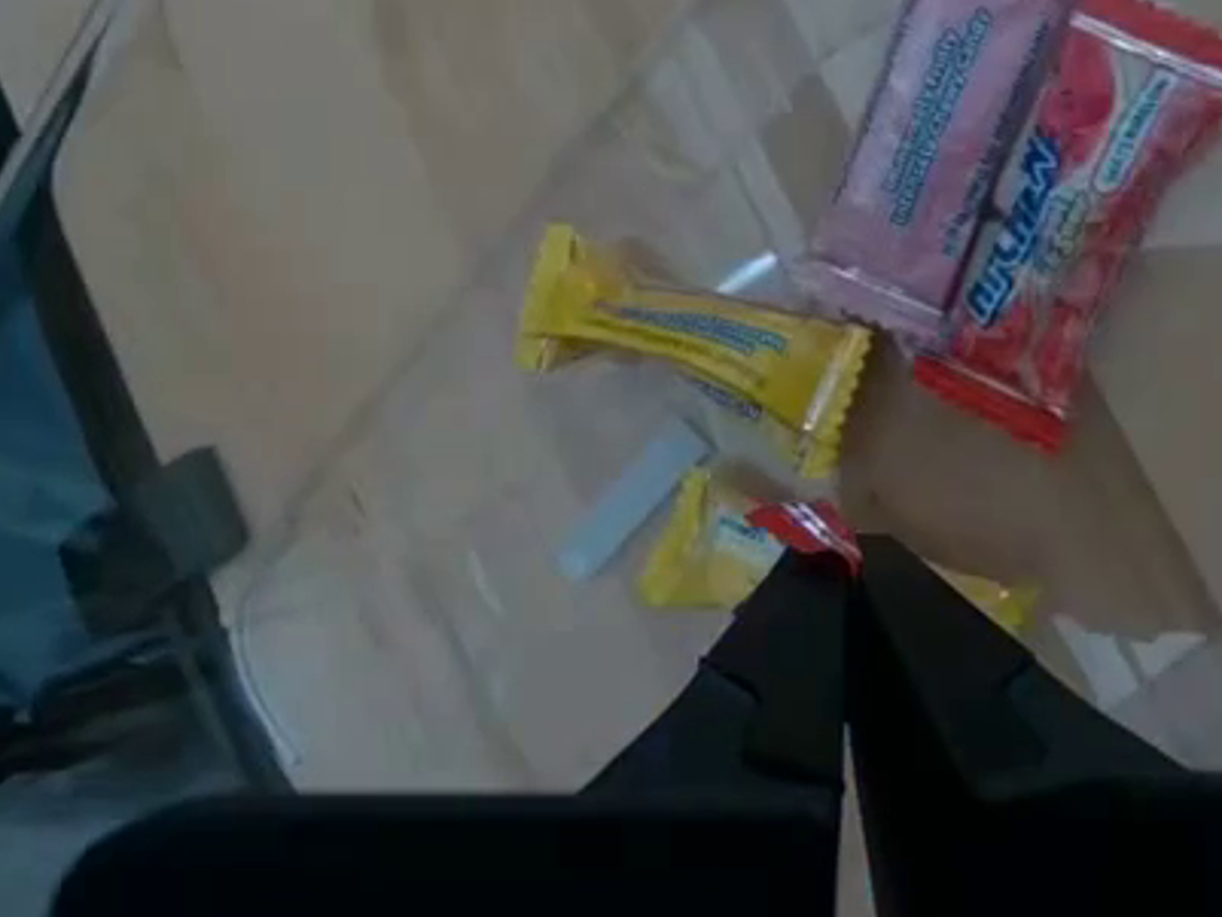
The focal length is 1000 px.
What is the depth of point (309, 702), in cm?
22.1
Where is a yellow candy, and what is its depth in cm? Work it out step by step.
Location: (775, 357)
Opposite edges: (527, 295), (849, 407)
Apparent span = √((849 − 527)² + (407 − 295)²) = 341 px
Actual span ≈ 5.9 cm
Depth = focal length × actual span / apparent span = 1000 × 5.9 / 341 = 17.3 cm
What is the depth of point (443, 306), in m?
0.201
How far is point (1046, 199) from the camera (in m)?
0.144
